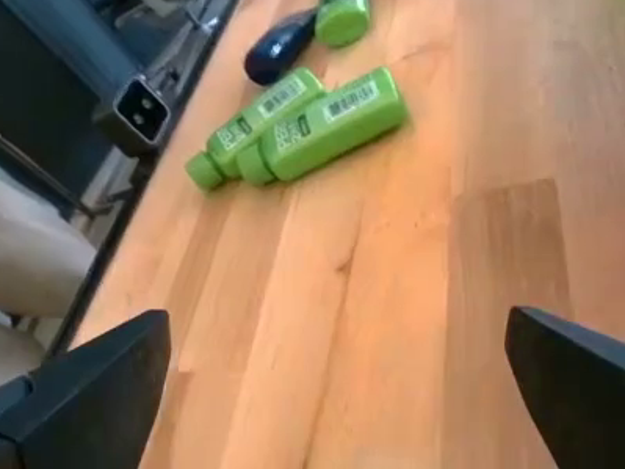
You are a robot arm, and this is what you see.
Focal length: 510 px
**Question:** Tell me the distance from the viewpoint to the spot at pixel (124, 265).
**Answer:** 33.3 centimeters

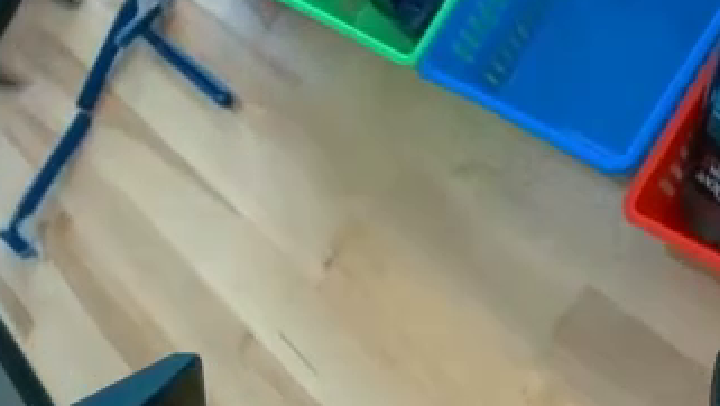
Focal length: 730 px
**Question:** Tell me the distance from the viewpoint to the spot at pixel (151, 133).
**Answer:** 51.8 centimeters

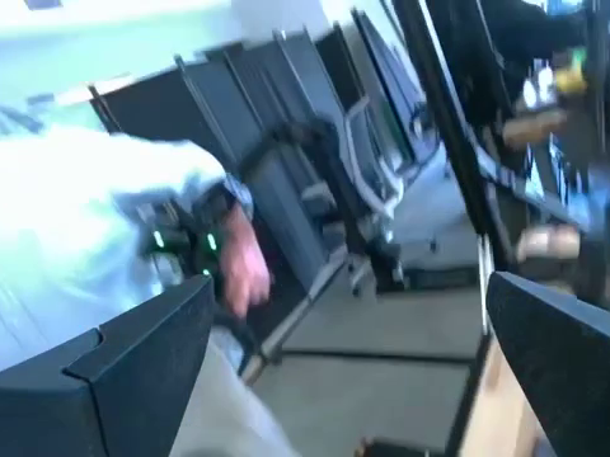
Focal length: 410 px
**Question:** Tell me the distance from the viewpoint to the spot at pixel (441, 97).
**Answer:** 66.7 centimeters

